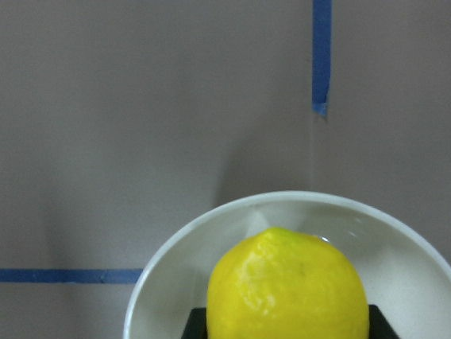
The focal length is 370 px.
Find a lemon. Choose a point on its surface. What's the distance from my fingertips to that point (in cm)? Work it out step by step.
Where the fingertips would meet: pixel (282, 324), depth ≈ 16.0 cm
Lemon: pixel (288, 308), depth ≈ 13.2 cm
Ahead = object depth − fingertip depth = 13.2 − 16.0 = -2.8 cm
Right of the fingertips ≈ 0.0 cm
Down from the fingertips ≈ -1.6 cm
Total distance = √(ahead² + right² + down²) = √((-2.8)² + 0.0² + (-1.6)²) = 3.2 cm
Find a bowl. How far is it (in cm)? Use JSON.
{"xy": [408, 278], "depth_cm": 19.4}
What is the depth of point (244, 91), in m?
0.206
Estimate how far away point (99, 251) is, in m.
0.236
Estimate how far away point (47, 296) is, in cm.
24.7
